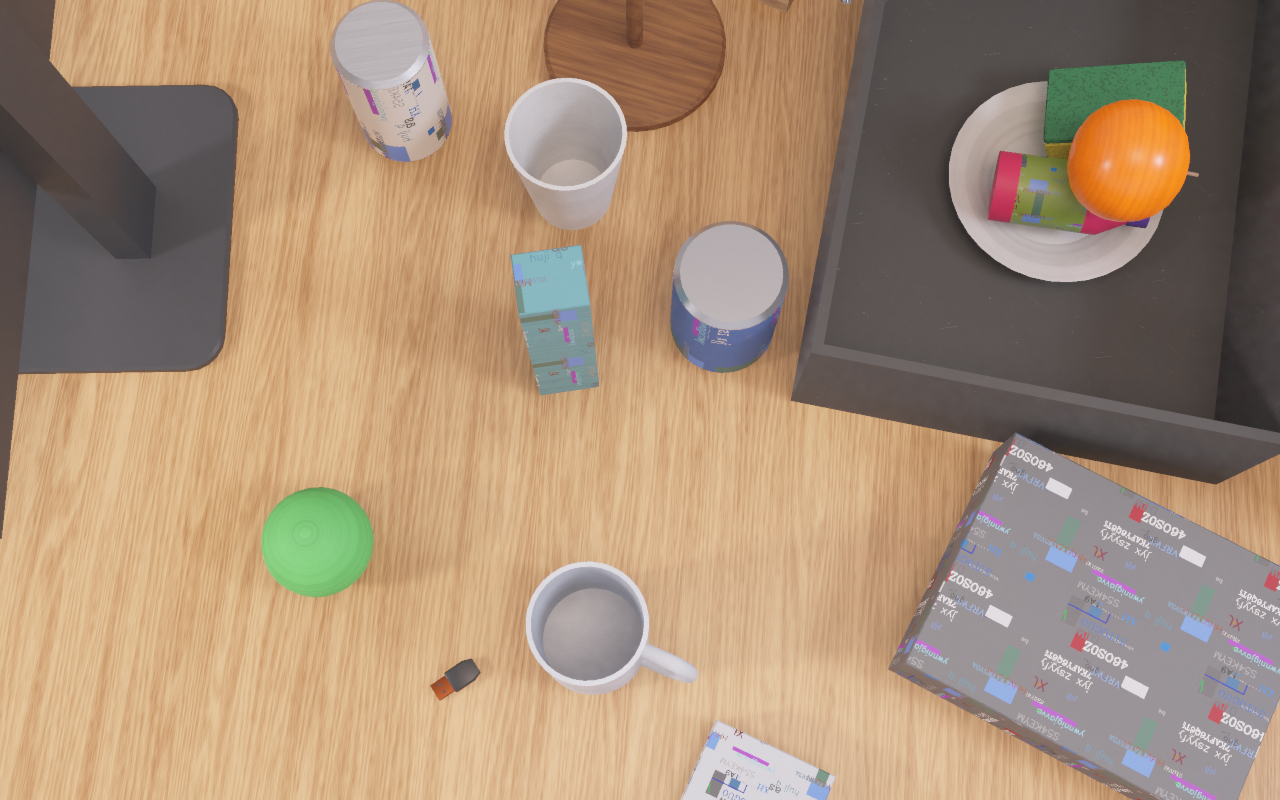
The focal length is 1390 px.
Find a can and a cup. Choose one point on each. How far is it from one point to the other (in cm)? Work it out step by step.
Can: pixel (727, 295), depth: about 88.7 cm
Cup: pixel (567, 149), depth: about 101.2 cm
Gap across the image: about 15.8 cm
Depth gap = 101.2 - 88.7 = 12.5 cm
Distance = sqrt(gap across the image^2 + depth gap^2) = sqrt(15.8^2 + 12.5^2) = 20.1 cm
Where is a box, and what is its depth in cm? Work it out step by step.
Position in the image: (556, 318)
Edge pixels: (521, 325), (591, 315)
Size in the image = sqrt((591 - 521)^2 + (325 - 315)^2) = 71 px
True size: about 4.2 cm
Depth = focal length * true size / size in the image = 1390 * 4.2 / 71 = 82.2 cm
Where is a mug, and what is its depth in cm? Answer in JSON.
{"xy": [595, 630], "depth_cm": 93.9}
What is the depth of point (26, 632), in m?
0.943
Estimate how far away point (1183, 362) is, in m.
0.987
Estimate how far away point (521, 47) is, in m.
1.053
